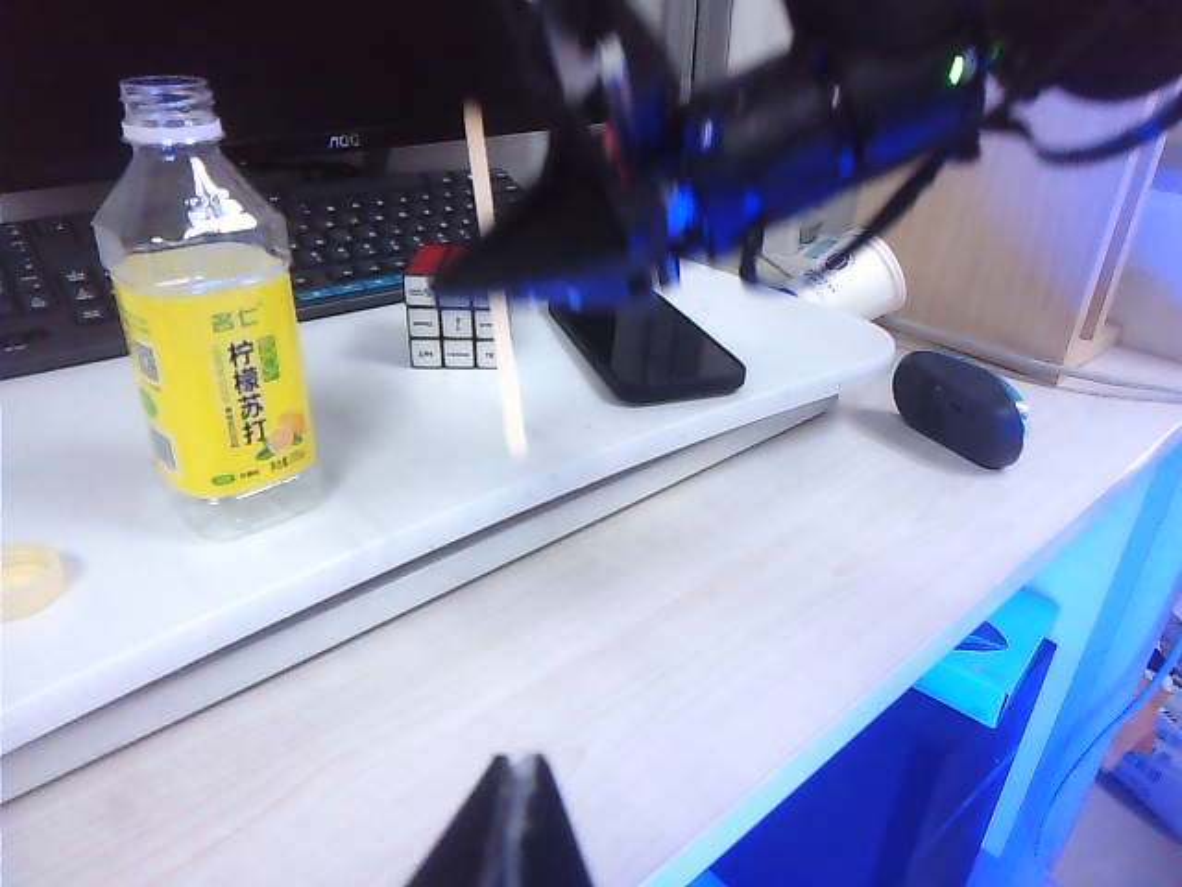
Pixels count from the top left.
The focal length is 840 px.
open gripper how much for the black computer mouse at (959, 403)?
Roughly 53 mm
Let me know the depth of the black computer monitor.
Roughly 583 mm
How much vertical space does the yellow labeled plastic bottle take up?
Roughly 169 mm
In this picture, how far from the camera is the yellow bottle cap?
Roughly 307 mm
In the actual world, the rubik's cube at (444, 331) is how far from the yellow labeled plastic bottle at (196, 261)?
Roughly 198 mm
